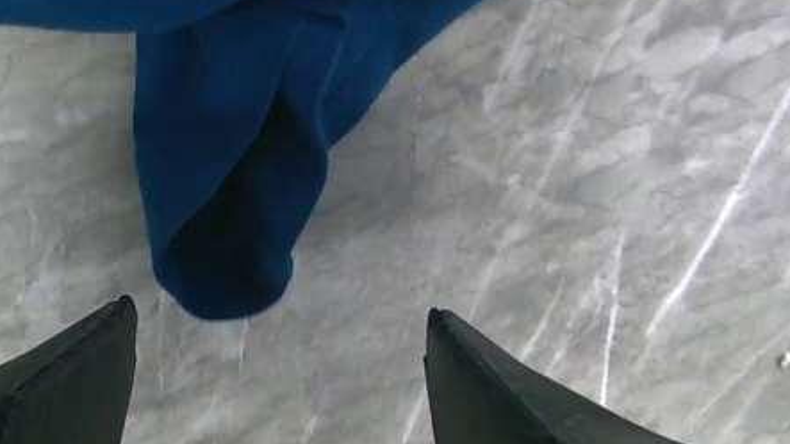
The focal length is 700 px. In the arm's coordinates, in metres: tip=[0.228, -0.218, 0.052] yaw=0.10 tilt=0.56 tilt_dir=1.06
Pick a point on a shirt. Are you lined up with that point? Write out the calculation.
Shirt: pixel (230, 189)
Going straight down, the gripper lands at: (241, 255)
Gap right in the image ≈ -0.002 m
Gap up in the image ≈ 0.018 m
Image right, in the arm's axes = (cos(yaw), sin(yaw)) = (cos(0.10), sin(0.10)) = (0.995, 0.100)
Image up, in the arm's axes = (-sin(yaw), cos(yaw)) = (-0.100, 0.995)
Move = gap right × image right + gap up × image up = -0.002 × (0.995, 0.100) + 0.018 × (-0.100, 0.995) = (-0.004, 0.018) m
New position = tip + move = (0.228, -0.218) + (-0.004, 0.018) = (0.224, -0.200) m
Distance to move = √((-0.004)² + 0.018²) = 0.018 m
Lined up (within 0.02 m)? 0.018 < 0.02, so yes
